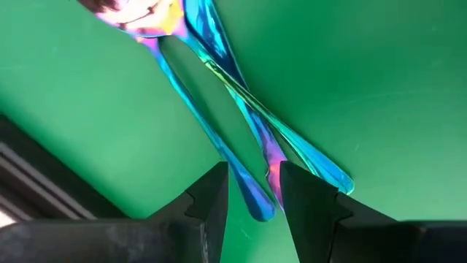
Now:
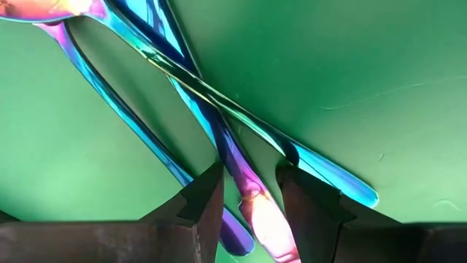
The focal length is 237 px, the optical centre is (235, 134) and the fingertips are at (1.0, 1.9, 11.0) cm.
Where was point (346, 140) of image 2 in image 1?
[331, 133]
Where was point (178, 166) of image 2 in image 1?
[226, 148]
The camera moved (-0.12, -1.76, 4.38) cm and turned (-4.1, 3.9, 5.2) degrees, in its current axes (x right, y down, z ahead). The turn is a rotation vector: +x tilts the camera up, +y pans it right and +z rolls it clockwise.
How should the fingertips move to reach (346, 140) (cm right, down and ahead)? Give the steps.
In image 1: (331, 133)
Lens distortion: small
Without the rotation = (331, 133) rotated by (4.1, -3.9, -5.2) degrees = (312, 108)
Disparity in x = 312 - 346 = -34 px
Pixels from centre = 312 - 235 = 77 px
Depth = (focal length * move right - pixels from centre * move ahead) / disparity = (237 * (-0.12) - 77 * 4.38) / (-34) = (-28.44 - 337.26) / (-34) = -365.7 / (-34) = 10.8 cm
Right of the camera = (x - centre x) * depth / focal length = (346 - 235) * 10.8 / 237 = 5.1 cm
Down from the camera = (y - centre y) * depth / focal length = (140 - 134) * 10.8 / 237 = 0.3 cm
Offset = (right, down, depth) - fingertips = (5.1, 0.3, 10.8) - (1.0, 1.9, 11.0) = (4.1, -1.6, -0.2) cm
If I closed now, would that point be between the fingertips? maybe
